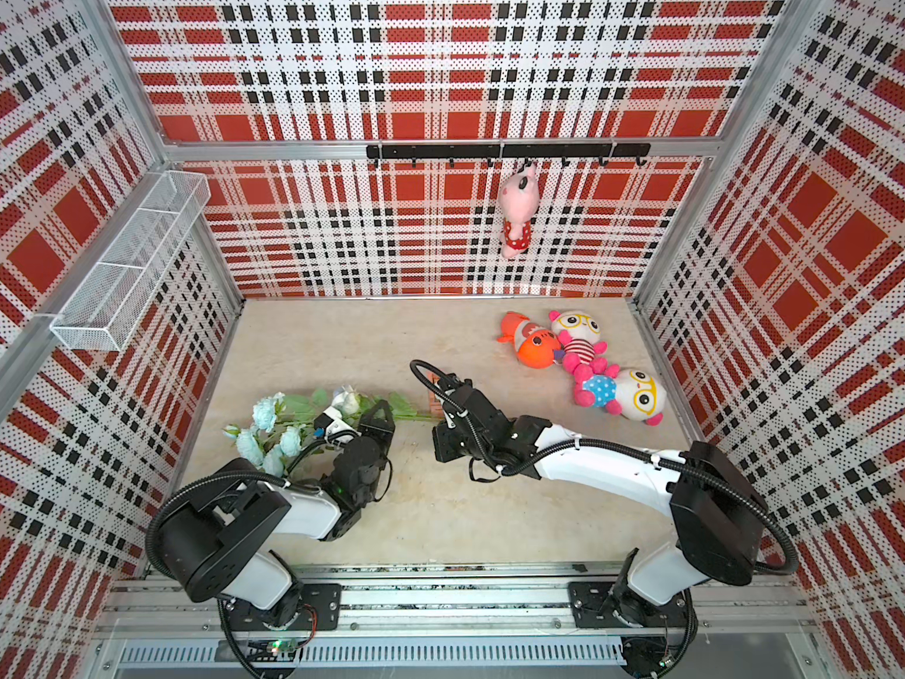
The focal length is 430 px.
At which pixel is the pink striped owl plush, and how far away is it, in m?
(579, 334), 1.064 m
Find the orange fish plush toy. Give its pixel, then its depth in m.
(536, 347), 1.013 m
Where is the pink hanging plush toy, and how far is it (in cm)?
(519, 192), 91.6 cm
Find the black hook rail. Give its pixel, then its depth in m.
(603, 151), 0.900 m
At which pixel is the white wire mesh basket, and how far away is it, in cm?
(109, 303), 71.0 cm
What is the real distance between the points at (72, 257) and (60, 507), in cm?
39.7
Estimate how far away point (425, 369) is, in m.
0.72
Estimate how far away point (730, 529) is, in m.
0.44
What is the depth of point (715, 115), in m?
0.88
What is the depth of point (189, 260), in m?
1.05
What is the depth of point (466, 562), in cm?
80.9
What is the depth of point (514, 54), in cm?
79.4
